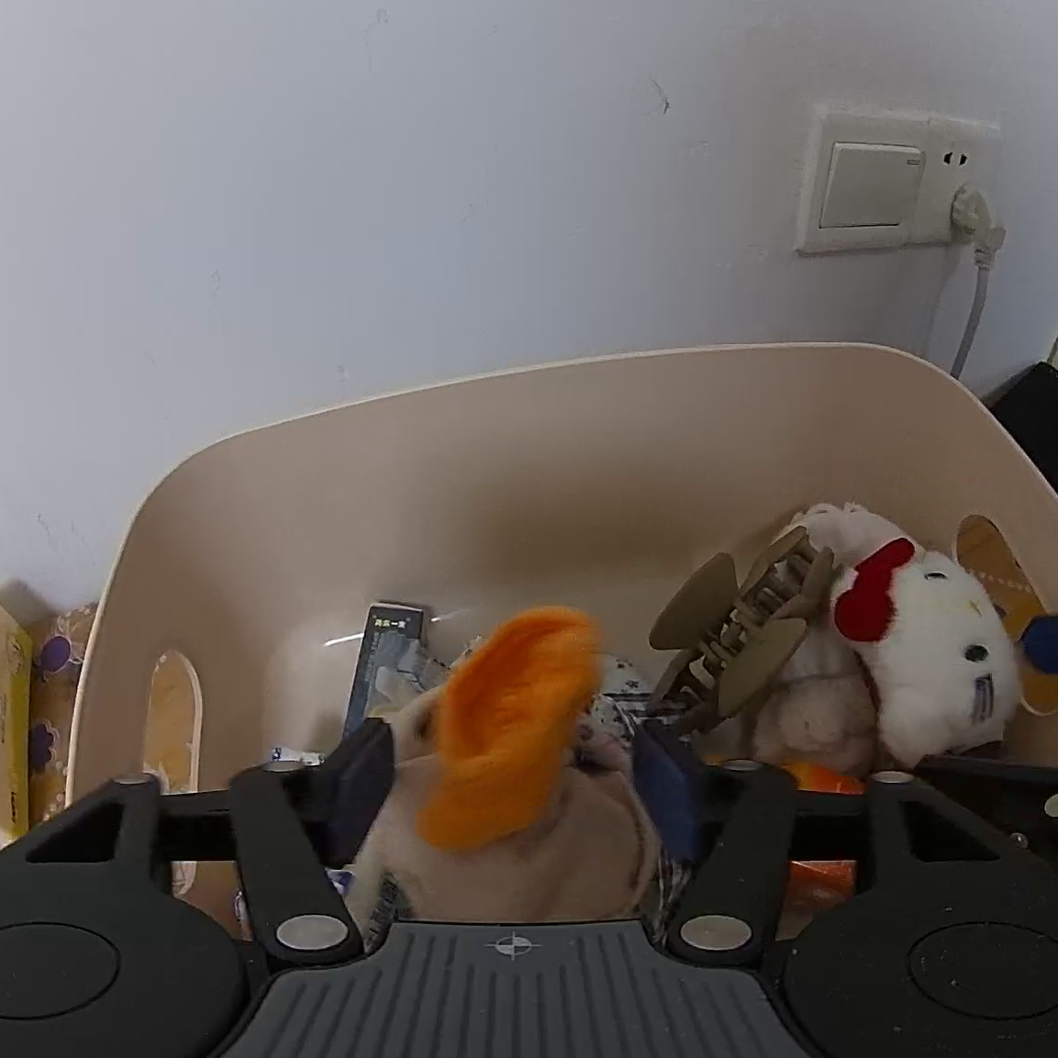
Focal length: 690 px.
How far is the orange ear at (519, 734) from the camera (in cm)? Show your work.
Actual span ≈ 2.8 cm
Edges: (439, 701), (564, 753)
Span in the image = sqrt((564 - 439)^2 + (753 - 701)^2) = 135 px
Depth = focal length * actual span / span in the image = 690 * 2.8 / 135 = 14.3 cm
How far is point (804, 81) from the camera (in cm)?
24.2
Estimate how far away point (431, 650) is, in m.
0.283
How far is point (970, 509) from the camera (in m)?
0.213
